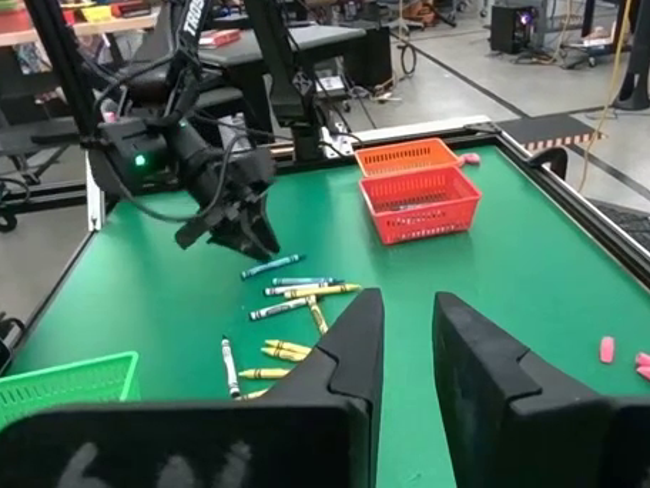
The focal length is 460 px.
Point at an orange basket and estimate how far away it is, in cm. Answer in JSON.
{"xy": [436, 189], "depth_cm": 73.2}
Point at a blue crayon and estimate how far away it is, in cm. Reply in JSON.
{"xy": [281, 261], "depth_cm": 62.2}
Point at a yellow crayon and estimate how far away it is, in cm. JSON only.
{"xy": [255, 373], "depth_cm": 45.9}
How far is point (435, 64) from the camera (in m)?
4.50
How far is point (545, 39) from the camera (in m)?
4.50
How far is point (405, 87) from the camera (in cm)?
390.0
